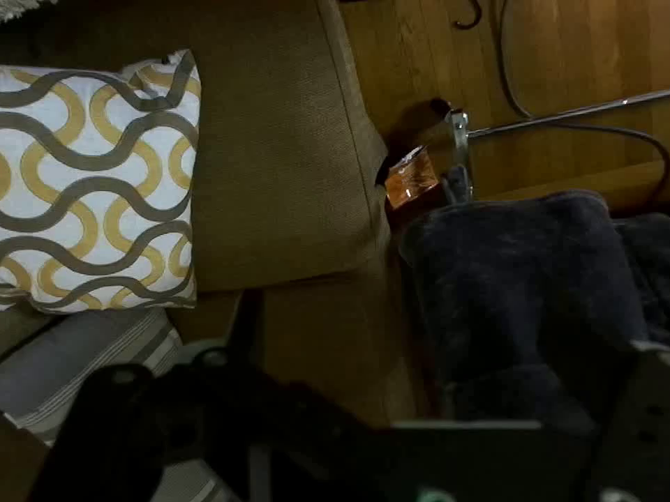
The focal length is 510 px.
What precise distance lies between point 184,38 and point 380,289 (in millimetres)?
554

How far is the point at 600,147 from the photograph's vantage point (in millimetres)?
1138

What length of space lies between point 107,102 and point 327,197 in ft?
1.170

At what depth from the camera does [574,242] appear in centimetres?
49.4

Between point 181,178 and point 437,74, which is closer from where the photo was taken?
point 181,178

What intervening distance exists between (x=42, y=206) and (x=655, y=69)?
3.697ft

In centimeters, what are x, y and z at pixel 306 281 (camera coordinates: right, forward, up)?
(-5.3, 94.4, -5.6)

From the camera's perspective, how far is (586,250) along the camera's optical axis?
1.588 feet

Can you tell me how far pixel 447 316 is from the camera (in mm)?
452

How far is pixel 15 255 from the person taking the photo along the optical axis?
0.713 m

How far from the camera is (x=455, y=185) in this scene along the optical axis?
121.4 cm

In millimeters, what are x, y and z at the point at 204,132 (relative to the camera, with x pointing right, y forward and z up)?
(-206, 798, 188)

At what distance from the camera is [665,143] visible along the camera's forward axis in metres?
1.115

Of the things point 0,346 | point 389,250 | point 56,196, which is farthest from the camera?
point 389,250

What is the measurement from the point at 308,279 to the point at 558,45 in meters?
0.678

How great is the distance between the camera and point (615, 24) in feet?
3.305

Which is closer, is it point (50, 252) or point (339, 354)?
point (50, 252)

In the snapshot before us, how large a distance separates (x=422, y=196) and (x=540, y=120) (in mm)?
303

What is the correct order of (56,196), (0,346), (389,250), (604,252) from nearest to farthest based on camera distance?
(604,252) < (56,196) < (0,346) < (389,250)

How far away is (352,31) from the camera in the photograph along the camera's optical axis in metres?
1.086

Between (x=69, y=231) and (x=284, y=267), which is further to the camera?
(x=284, y=267)

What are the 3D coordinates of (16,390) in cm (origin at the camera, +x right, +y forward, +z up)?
(-54.5, 84.4, -23.8)

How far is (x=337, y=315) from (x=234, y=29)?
527 millimetres
